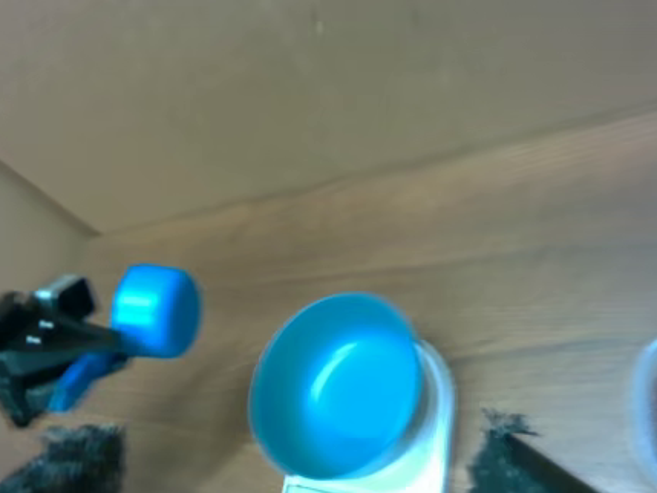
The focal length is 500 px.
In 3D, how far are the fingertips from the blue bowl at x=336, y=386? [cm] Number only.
41.4
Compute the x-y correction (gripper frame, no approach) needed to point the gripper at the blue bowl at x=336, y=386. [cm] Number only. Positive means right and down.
3.0, 24.2
